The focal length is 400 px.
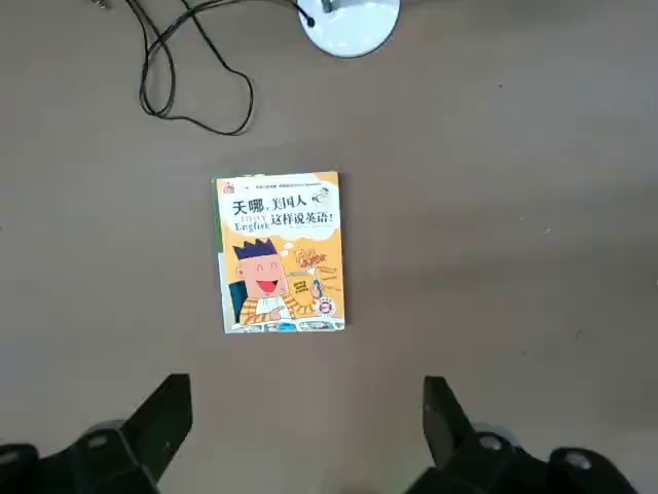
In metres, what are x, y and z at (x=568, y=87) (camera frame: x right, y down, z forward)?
(0.338, -0.235, 0.564)

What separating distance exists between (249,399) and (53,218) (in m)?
0.421

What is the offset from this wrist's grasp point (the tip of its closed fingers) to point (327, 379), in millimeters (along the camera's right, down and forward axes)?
(3, 156, 494)

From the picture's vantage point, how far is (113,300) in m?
0.636

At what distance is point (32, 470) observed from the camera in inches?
3.60

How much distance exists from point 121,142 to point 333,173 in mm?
322

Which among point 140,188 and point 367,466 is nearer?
point 140,188

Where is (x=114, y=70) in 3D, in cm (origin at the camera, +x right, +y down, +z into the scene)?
(-31.5, -26.5, 57.6)

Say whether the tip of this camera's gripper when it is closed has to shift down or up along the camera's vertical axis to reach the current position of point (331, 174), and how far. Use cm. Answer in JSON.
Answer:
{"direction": "up", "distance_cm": 16.2}

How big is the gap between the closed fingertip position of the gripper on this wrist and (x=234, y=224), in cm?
45.8

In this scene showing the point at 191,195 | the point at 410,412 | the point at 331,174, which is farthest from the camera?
the point at 410,412

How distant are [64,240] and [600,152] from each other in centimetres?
82.4

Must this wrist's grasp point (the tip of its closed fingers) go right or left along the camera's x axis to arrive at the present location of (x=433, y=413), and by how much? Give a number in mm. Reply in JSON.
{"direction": "right", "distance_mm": 41}

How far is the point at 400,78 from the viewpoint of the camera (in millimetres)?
567

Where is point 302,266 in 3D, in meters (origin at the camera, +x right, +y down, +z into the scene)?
(-0.042, 0.020, 0.595)

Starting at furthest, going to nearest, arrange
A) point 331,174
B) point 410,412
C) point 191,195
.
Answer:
point 410,412, point 191,195, point 331,174

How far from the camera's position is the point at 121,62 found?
0.573 metres

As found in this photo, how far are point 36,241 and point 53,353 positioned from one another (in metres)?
0.188

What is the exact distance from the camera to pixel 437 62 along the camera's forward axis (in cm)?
56.2

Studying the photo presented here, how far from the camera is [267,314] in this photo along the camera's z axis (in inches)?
24.08

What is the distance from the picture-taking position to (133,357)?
652mm

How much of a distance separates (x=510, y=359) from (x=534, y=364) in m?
0.040

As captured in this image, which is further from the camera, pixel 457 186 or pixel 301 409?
pixel 301 409

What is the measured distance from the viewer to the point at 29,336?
0.650 metres

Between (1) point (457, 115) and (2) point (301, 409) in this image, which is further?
(2) point (301, 409)

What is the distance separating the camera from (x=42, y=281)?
633mm

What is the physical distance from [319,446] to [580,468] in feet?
2.143
